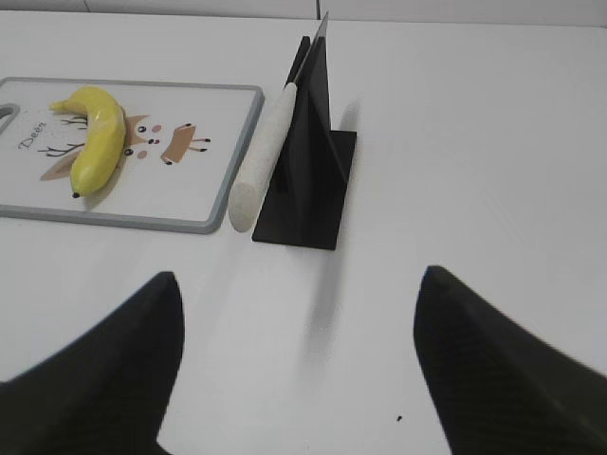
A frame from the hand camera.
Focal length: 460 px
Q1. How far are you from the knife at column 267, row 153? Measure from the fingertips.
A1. Approximately 187 mm.

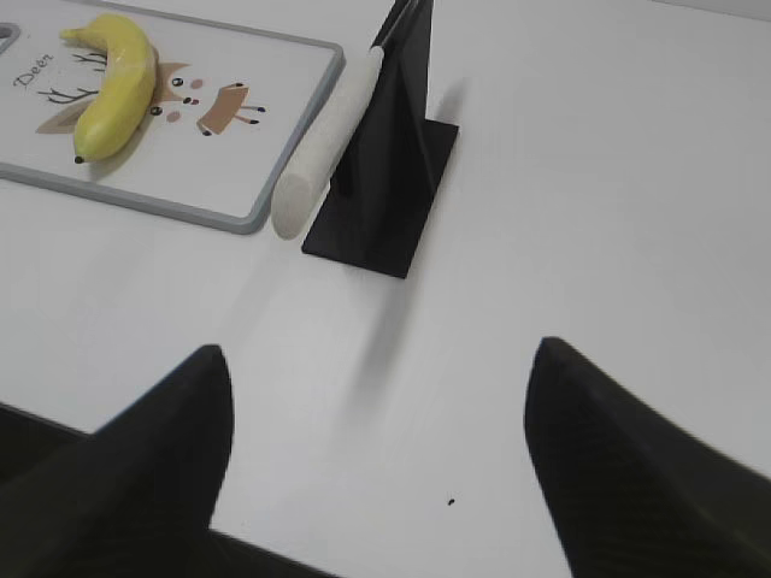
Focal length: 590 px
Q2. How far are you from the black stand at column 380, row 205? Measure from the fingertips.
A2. Approximately 291 mm.

